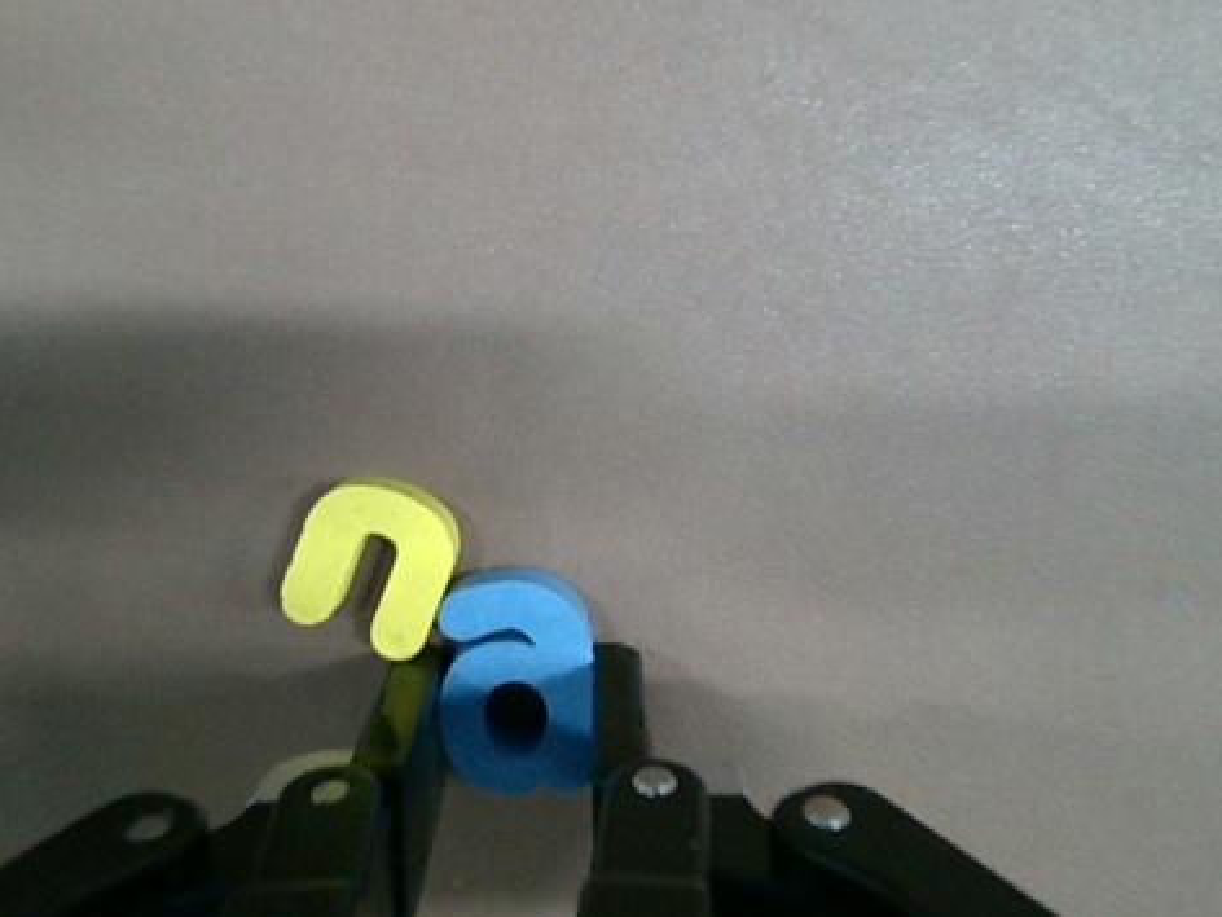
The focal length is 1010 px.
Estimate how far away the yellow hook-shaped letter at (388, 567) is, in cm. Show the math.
Physical size ≈ 2.3 cm
Opposite edges: (302, 534), (447, 590)
Apparent size = sqrt((447 - 302)^2 + (590 - 534)^2) = 155 px
Depth = focal length * physical size / apparent size = 1010 * 2.3 / 155 = 15.0 cm
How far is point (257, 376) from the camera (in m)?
0.157
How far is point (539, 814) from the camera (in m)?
0.160
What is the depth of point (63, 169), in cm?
15.6
